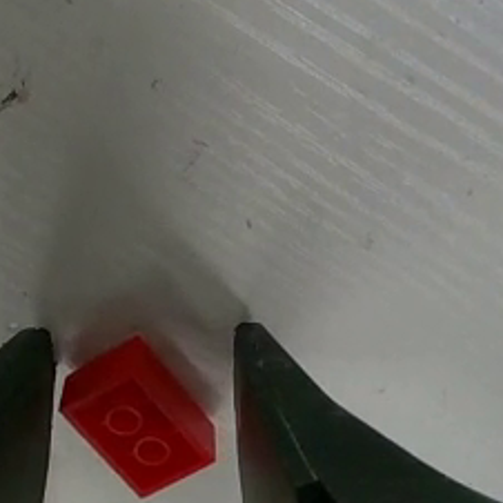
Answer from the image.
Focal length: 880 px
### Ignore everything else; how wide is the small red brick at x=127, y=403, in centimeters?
about 1.8 cm

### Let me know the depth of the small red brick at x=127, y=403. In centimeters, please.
about 14.4 cm

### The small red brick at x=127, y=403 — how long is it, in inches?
about 1.0 in

